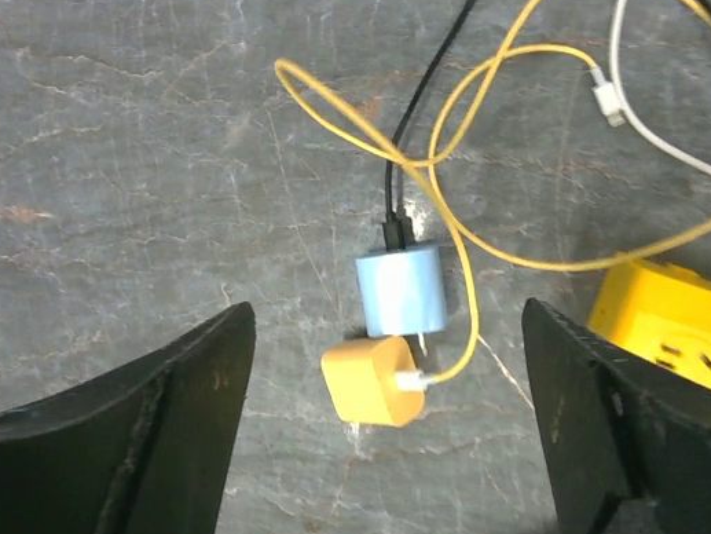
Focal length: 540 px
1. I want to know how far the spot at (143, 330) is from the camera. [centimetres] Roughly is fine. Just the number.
35
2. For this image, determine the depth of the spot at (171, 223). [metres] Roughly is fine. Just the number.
0.33
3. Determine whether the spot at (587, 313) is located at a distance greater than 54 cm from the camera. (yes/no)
No.
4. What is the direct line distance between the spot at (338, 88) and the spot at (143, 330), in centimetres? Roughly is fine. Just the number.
20
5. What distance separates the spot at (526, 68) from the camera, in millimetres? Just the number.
263
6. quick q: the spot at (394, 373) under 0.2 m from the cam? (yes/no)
No.
